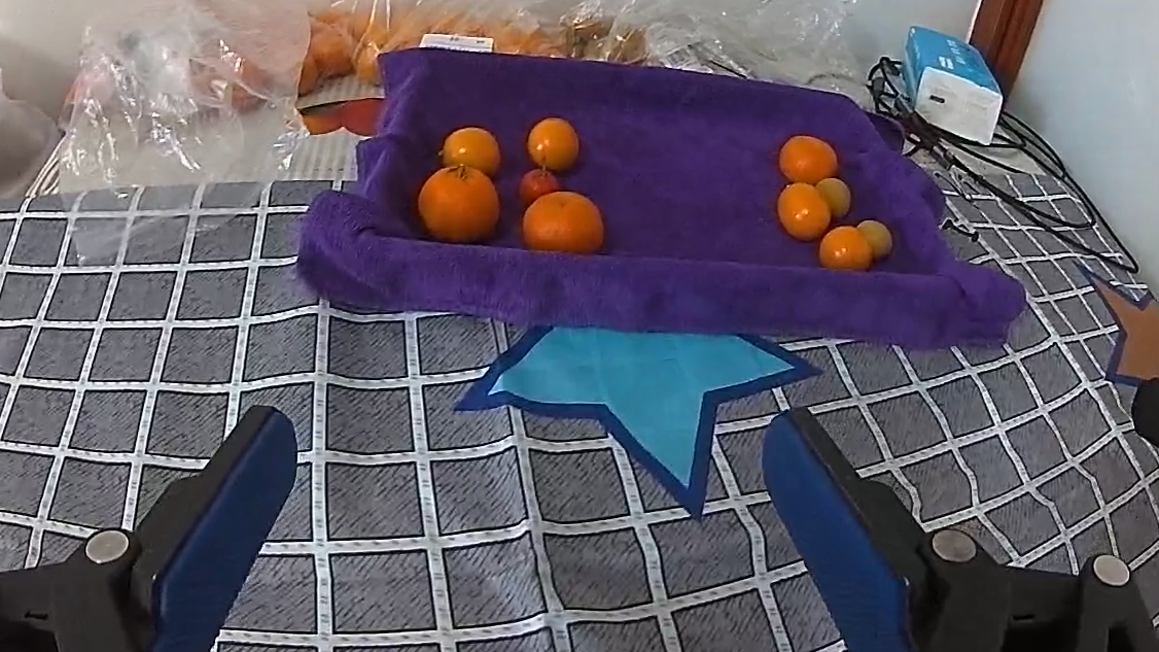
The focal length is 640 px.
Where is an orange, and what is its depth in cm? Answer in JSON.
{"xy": [560, 219], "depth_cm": 31.6}
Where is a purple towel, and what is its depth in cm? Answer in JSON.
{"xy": [680, 155], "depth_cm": 41.8}
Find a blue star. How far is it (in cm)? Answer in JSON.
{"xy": [657, 391], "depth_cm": 28.1}
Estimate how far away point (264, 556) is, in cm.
20.4
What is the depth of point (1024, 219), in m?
0.412
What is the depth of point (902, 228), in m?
0.357
